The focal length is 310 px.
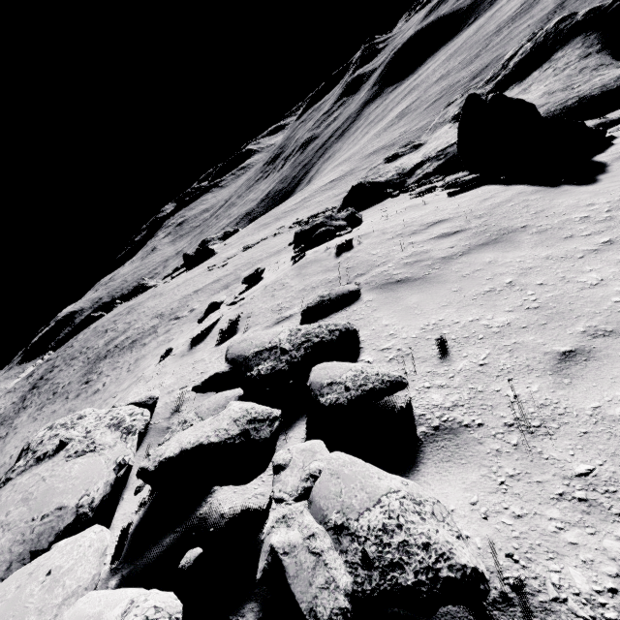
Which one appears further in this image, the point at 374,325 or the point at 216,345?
the point at 216,345

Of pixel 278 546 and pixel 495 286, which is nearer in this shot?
pixel 278 546

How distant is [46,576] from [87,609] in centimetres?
57

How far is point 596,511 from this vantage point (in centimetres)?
178

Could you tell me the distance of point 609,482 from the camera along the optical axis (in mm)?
1886

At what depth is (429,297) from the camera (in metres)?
4.50

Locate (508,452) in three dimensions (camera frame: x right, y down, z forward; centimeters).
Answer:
(145, 105, 228)

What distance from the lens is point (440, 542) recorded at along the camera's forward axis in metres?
1.59

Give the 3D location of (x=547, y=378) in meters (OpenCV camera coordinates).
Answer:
(2.04, 0.59, 2.66)

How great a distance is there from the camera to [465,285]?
4.40 meters

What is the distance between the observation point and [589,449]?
82.0 inches

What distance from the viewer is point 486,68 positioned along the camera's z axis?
4956 cm

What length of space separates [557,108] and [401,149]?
19.7m

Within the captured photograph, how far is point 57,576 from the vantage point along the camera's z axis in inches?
81.7

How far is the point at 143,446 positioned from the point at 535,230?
267 inches

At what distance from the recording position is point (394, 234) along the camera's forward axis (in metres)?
7.75

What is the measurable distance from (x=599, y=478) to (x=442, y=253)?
431cm

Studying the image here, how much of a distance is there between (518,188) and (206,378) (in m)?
7.87

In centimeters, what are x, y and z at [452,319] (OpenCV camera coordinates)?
(178, 11, 387)

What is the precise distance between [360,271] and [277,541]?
213 inches

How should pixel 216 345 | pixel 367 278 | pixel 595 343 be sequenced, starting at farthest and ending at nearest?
pixel 216 345 → pixel 367 278 → pixel 595 343

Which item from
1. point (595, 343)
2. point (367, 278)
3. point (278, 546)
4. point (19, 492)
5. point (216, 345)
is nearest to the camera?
point (278, 546)

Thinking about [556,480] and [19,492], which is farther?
[19,492]
